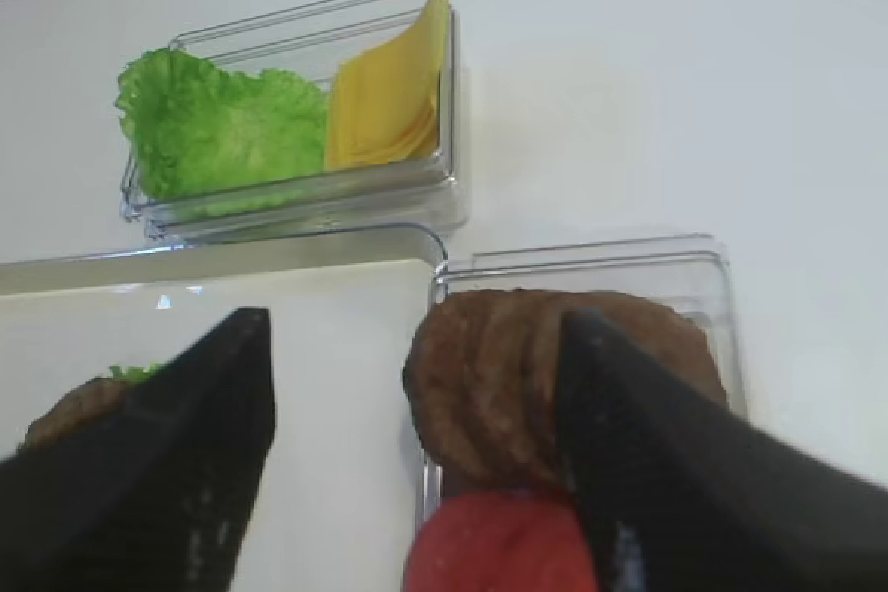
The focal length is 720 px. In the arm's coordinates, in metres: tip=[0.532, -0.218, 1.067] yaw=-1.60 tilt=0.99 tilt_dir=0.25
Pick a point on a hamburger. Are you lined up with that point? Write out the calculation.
Hamburger: pixel (78, 405)
Spot straight below the gripper: (629, 547)
Offset right in the image ≈ -0.263 m
Offset up in the image ≈ 0.075 m
Image right, in the arm's axes = (cos(yaw), sin(yaw)) = (cos(-1.60), sin(-1.60)) = (-0.029, -1.000)
Image up, in the arm's axes = (-sin(yaw), cos(yaw)) = (1.000, -0.029)
Move = offset right × image right + offset up × image up = -0.263 × (-0.029, -1.000) + 0.075 × (1.000, -0.029) = (0.083, 0.261) m
Target = tip + move = (0.532, -0.218) + (0.083, 0.261) = (0.615, 0.043) m
Length of the move = √(0.083² + 0.261²) = 0.274 m
Lined up (within 0.02 m)? 0.274 ≥ 0.02, so no
